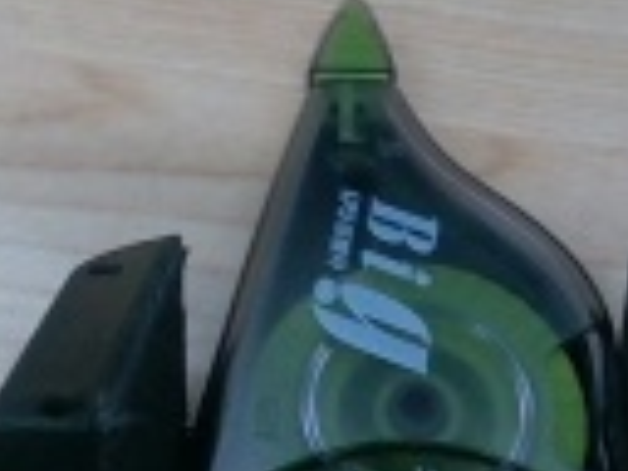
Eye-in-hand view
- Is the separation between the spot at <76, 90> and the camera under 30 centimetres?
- Yes
